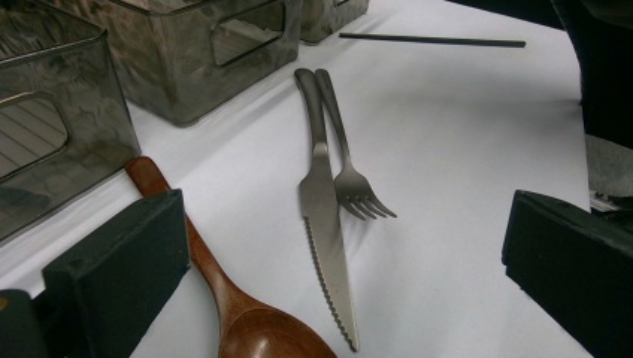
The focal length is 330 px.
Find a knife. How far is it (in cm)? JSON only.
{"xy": [317, 194], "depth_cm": 19.4}
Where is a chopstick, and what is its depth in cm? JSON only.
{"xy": [362, 36], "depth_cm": 37.1}
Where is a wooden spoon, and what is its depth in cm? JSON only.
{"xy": [262, 331], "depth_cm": 12.6}
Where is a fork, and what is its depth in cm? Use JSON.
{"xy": [357, 197], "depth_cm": 19.5}
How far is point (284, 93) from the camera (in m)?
0.272
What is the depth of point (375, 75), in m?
0.312
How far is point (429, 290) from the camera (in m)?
0.163
